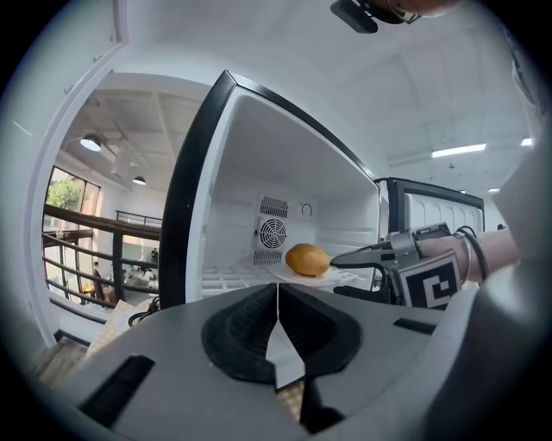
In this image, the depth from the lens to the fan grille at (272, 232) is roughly 0.36 m.
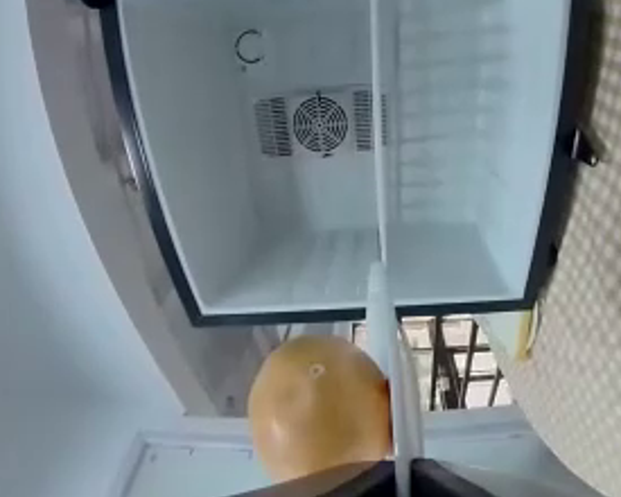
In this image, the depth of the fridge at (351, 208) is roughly 0.58 m.
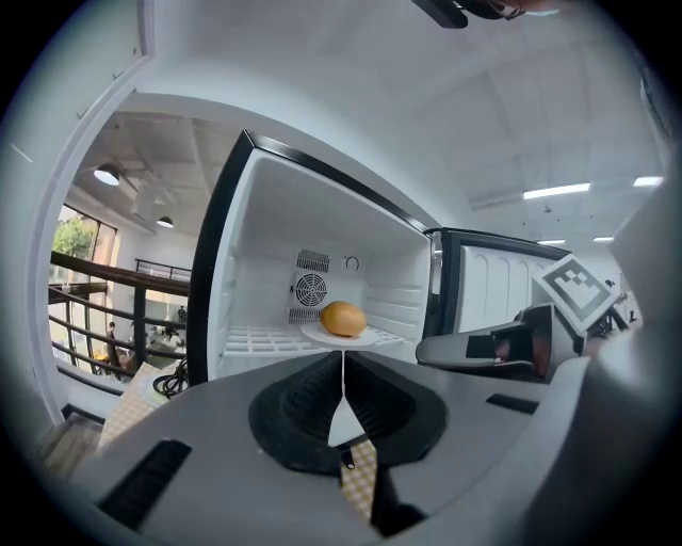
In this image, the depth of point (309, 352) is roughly 0.23 m.
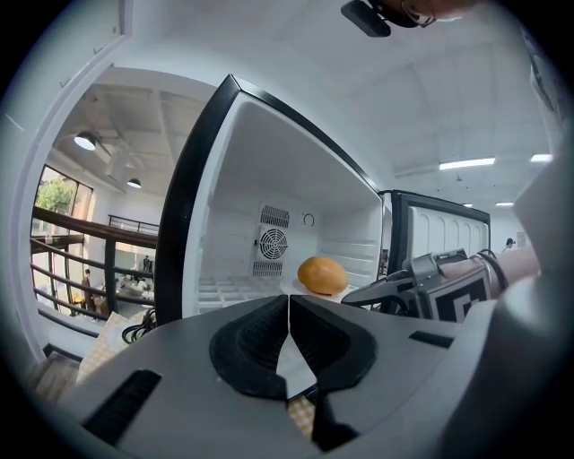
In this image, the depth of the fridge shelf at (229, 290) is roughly 0.21 m.
